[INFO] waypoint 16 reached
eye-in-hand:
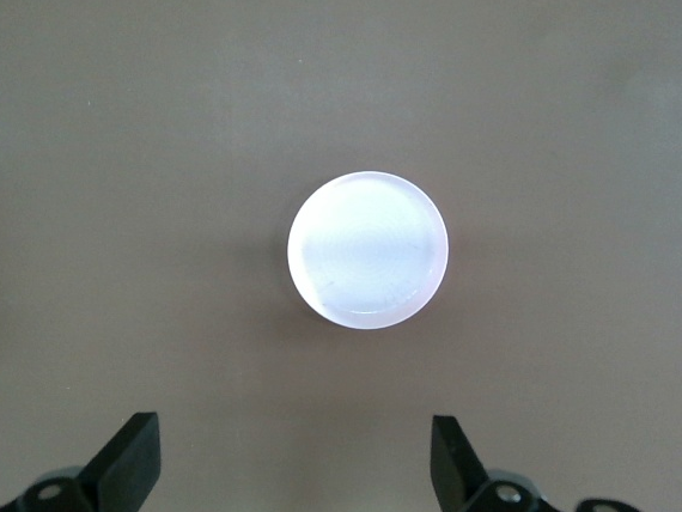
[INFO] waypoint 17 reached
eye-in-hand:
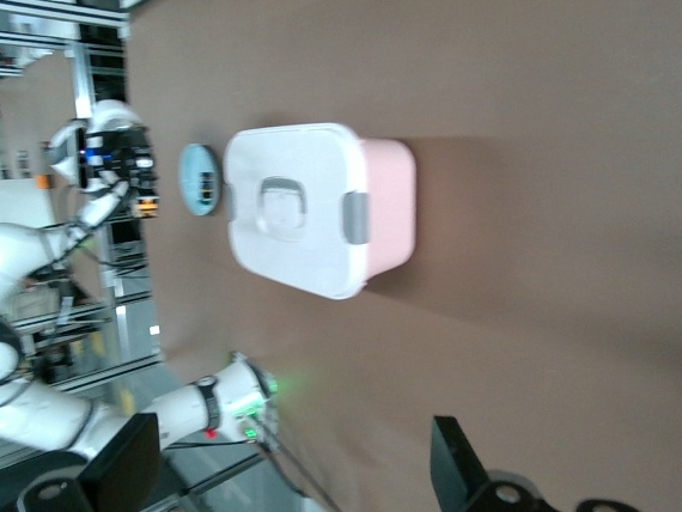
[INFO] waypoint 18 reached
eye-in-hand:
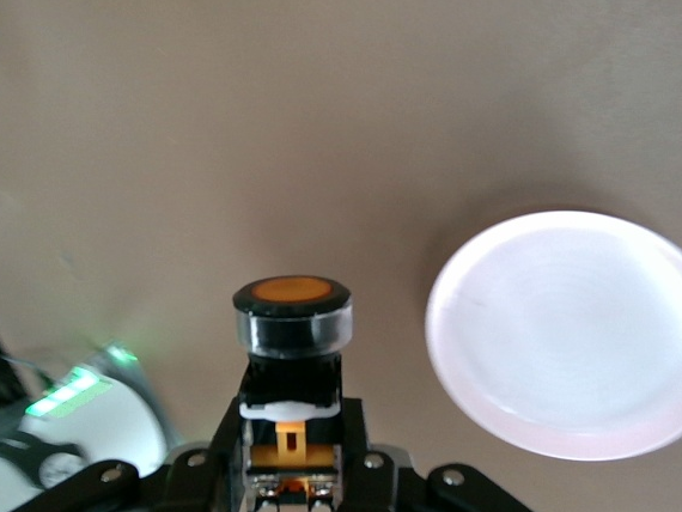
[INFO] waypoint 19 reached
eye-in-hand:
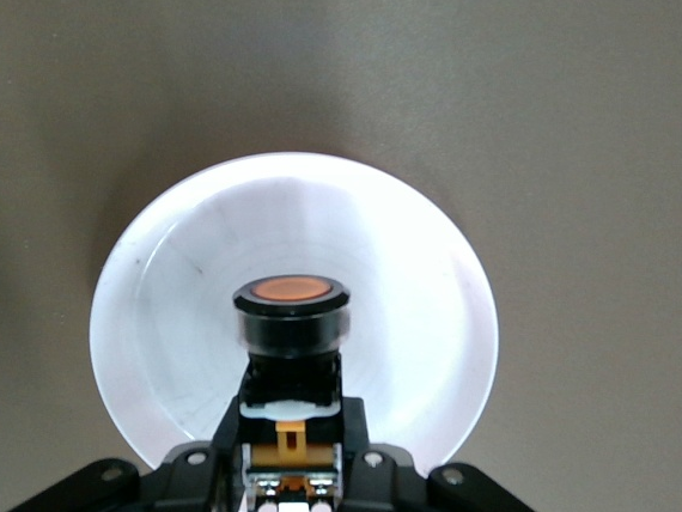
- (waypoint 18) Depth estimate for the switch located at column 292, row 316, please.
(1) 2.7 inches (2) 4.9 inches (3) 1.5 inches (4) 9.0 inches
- (2)
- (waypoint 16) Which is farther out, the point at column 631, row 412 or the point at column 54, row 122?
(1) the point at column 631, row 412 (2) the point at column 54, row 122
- (1)
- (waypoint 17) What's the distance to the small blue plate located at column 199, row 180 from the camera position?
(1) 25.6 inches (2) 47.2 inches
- (2)
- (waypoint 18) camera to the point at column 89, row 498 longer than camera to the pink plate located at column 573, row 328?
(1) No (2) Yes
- (1)
